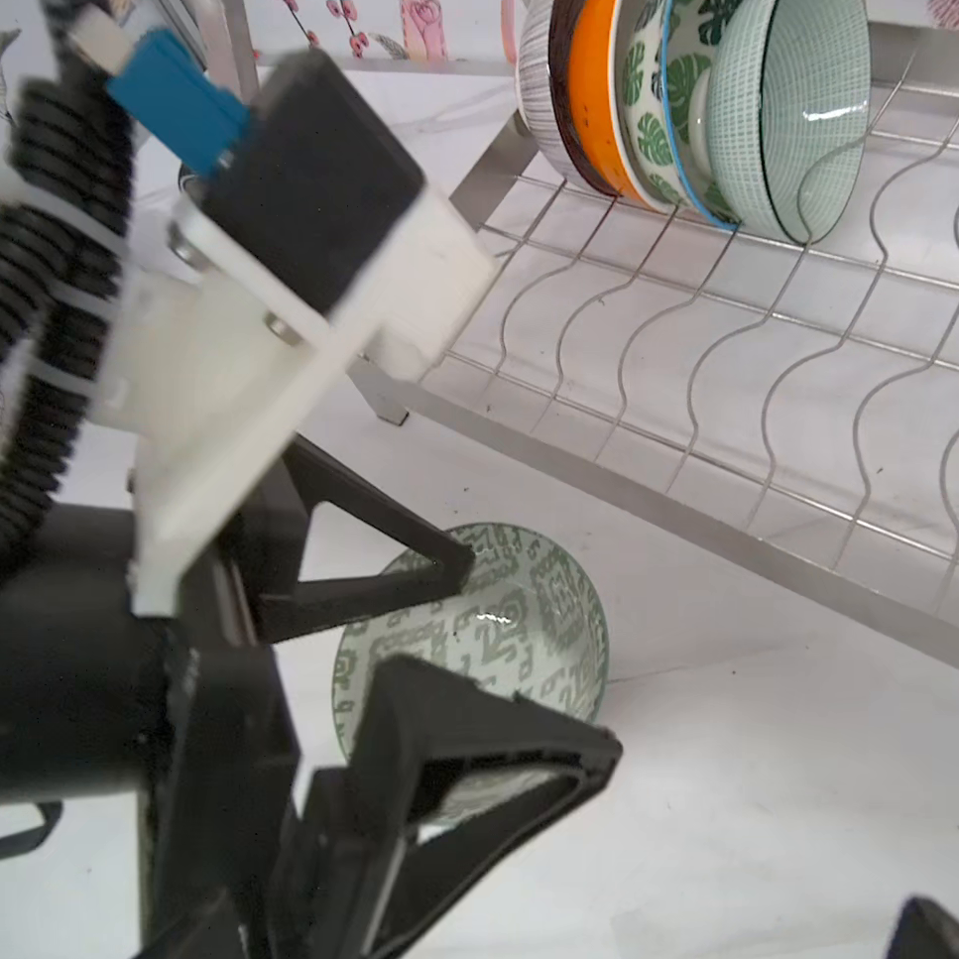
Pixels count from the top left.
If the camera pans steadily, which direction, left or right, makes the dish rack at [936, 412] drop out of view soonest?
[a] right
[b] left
[b]
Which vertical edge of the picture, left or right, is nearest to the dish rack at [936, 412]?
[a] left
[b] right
[b]
